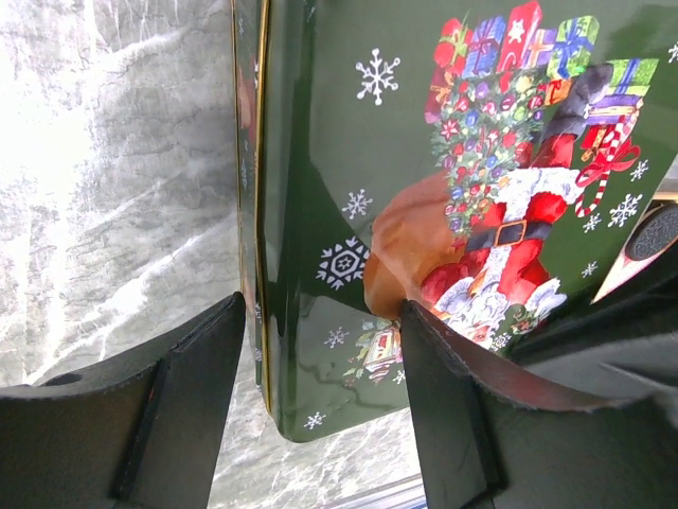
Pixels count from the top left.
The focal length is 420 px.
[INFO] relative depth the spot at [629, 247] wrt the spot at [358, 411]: 11 cm.
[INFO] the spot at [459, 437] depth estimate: 8 cm.
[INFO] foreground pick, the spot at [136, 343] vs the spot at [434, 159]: The spot at [434, 159].
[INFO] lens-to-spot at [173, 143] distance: 15 cm.
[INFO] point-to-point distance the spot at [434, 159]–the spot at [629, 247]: 24 cm.
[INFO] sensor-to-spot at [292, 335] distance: 13 cm.
